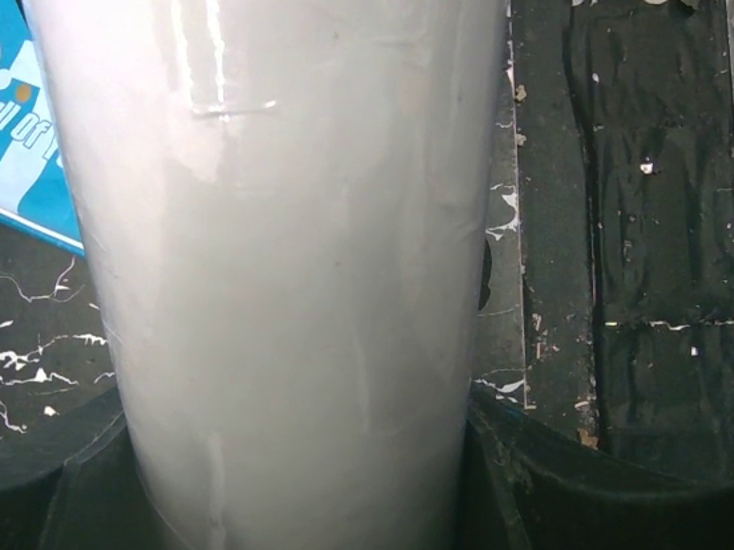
The picture puts the spot at pixel (516, 93) at a depth of 308 mm.
Between the spot at pixel (275, 396) and the spot at pixel (593, 164), the distance is 270 mm.
The spot at pixel (450, 11) lies at roughly 67 mm from the camera.
The depth of the spot at pixel (322, 255) is 67 mm.
Depth comparison of the spot at pixel (593, 164) and the spot at pixel (270, 199): the farther is the spot at pixel (593, 164).
